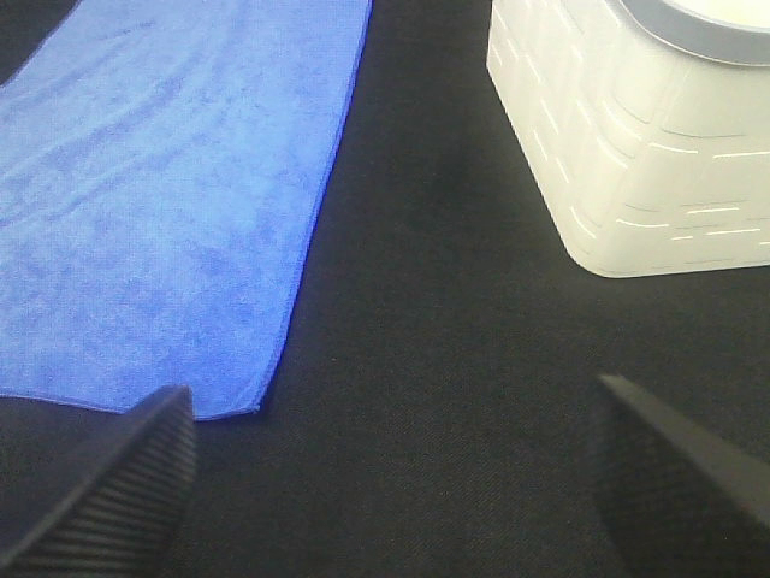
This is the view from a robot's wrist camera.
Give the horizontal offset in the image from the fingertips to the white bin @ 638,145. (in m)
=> 0.150 metres to the right
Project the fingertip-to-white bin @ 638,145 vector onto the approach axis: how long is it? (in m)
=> 0.244 metres
